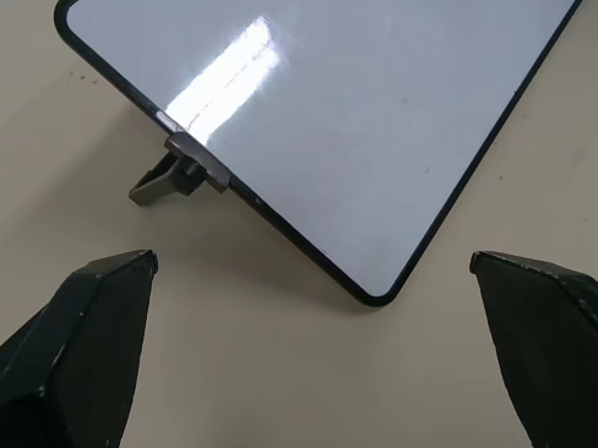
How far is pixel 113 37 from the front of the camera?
0.587ft

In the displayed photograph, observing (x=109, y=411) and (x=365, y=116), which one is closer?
(x=109, y=411)

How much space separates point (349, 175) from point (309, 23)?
2.84 inches

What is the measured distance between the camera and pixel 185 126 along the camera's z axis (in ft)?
0.620

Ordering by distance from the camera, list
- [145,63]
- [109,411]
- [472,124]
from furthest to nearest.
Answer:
[472,124]
[145,63]
[109,411]

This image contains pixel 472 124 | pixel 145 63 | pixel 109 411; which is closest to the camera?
pixel 109 411

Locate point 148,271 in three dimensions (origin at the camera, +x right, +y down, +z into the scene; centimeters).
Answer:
(-3.1, 1.0, 9.8)

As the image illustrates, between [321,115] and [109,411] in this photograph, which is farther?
[321,115]

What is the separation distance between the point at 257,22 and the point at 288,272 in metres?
0.113

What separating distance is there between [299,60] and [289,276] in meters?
0.098

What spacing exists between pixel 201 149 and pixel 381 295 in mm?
102

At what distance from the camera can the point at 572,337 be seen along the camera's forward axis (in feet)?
0.240

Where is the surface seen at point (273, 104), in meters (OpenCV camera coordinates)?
(-0.011, -0.051, 0.208)

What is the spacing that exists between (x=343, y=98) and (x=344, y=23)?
0.037 metres

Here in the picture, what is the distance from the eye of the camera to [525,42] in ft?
0.929

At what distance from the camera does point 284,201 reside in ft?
0.670

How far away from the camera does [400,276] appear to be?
225 mm

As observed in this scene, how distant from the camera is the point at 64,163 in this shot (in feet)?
0.788

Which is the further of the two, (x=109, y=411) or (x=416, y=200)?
(x=416, y=200)

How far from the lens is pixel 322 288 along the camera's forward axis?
226mm

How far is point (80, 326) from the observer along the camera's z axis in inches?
2.49

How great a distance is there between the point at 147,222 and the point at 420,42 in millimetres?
164

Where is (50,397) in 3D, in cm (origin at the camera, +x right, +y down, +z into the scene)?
(-3.1, 2.1, 5.8)
